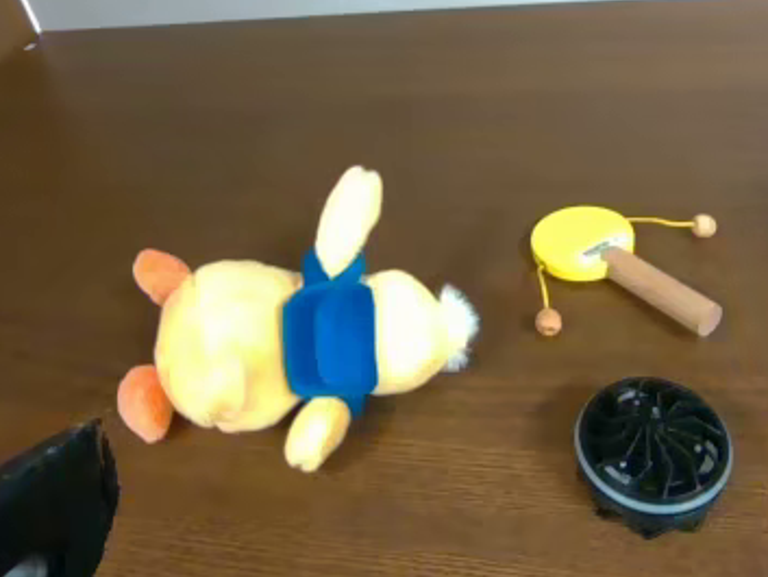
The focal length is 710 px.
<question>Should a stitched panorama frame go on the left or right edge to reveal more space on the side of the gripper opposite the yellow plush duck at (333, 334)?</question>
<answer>right</answer>
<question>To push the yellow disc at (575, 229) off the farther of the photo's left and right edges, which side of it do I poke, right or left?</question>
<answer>right</answer>
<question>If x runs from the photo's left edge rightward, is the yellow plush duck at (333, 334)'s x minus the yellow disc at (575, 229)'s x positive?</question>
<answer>no</answer>
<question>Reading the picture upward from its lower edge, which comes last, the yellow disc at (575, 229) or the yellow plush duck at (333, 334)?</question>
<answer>the yellow disc</answer>
